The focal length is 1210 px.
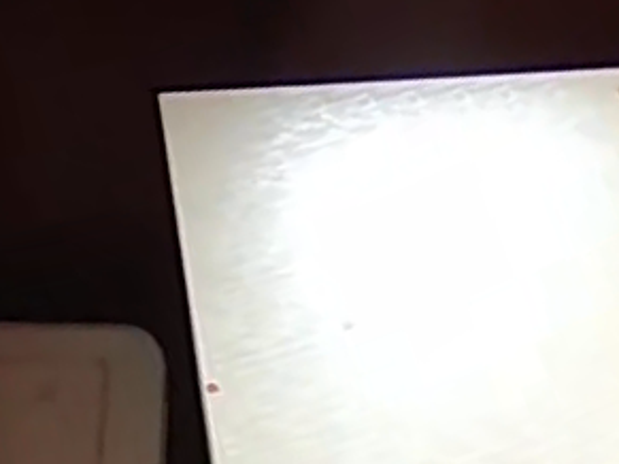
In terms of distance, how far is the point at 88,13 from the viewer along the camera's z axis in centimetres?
92.7

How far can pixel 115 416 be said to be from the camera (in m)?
1.05

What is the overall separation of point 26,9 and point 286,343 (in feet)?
1.55

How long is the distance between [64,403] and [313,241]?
55.5 centimetres

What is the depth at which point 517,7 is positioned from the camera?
3.393ft

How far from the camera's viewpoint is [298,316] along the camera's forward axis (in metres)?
0.55

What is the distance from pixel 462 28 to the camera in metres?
1.03

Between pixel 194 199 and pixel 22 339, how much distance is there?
1.725 feet

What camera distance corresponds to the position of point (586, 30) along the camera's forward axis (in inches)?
41.88

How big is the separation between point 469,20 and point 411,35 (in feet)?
0.17

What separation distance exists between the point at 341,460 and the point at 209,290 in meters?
0.12

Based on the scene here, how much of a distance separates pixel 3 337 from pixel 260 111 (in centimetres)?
52.1

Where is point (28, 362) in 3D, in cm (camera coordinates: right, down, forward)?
(-24.7, 11.6, 108.6)

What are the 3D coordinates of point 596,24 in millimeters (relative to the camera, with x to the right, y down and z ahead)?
(251, -182, 1058)

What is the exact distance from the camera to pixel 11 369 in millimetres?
1086

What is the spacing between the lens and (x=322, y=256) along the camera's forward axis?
57.5 centimetres

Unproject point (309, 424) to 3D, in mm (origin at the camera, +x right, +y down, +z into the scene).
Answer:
(0, 80, 500)

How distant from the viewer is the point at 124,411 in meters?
1.05
